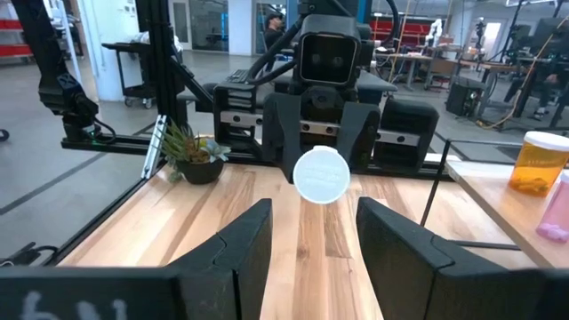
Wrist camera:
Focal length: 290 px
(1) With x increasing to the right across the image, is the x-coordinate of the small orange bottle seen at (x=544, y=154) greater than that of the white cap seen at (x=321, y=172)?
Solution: yes
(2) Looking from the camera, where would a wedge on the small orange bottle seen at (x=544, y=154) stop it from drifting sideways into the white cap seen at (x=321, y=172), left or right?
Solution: left
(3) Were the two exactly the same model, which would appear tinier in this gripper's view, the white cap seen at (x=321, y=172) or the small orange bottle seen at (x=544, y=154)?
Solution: the small orange bottle
